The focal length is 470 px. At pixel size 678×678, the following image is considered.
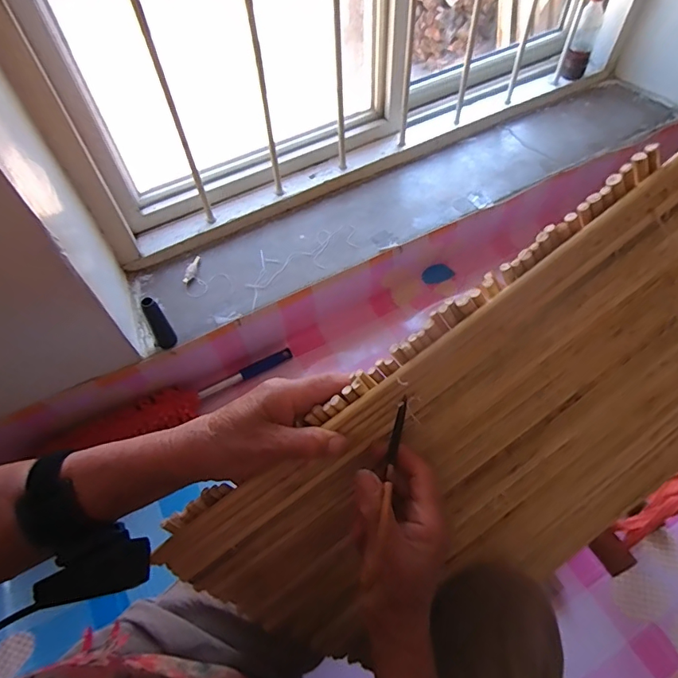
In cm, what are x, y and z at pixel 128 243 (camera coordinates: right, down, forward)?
(-42.0, -19.0, 92.8)

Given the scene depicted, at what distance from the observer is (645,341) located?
1.227 feet

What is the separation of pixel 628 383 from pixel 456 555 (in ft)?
0.75

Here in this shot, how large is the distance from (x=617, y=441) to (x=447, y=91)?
38.39 inches

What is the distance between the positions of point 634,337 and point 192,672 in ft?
1.48

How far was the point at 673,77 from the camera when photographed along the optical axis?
3.747ft

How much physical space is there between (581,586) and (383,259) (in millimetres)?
678

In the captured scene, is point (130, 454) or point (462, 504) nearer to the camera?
point (130, 454)

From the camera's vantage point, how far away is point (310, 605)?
413 mm

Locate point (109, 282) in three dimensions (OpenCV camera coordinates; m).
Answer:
(-0.471, -0.115, 0.954)

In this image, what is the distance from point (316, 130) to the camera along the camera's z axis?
1.03 meters

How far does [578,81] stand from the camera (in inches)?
46.74

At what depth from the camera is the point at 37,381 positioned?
839 mm

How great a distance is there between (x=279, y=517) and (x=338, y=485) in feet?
0.17

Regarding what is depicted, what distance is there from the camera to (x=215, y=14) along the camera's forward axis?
2.585 feet

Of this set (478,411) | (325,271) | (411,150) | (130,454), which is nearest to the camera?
(130,454)

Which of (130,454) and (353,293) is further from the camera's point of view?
(353,293)

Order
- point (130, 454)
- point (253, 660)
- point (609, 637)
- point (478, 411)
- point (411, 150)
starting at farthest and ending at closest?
point (411, 150)
point (609, 637)
point (253, 660)
point (478, 411)
point (130, 454)

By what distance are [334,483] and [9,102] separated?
26.71 inches

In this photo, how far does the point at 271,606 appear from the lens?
40.2 centimetres

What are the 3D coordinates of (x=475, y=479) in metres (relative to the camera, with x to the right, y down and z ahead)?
(0.118, 0.122, 0.403)

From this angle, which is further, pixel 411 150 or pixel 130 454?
pixel 411 150

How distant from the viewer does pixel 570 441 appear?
422 mm
